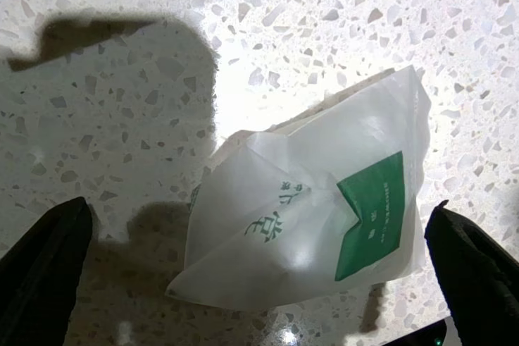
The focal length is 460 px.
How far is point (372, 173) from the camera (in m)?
0.118
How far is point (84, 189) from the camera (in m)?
0.137
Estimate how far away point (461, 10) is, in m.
0.136
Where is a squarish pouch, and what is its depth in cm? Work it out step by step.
Pixel: (314, 213)
Edge pixels: (269, 131), (339, 292)
Size in pixels = √((339 − 269)² + (292 − 131)²) = 176 px
True size ≈ 4.8 cm
Depth = focal length × true size / size in pixels = 460 × 4.8 / 176 = 12.5 cm
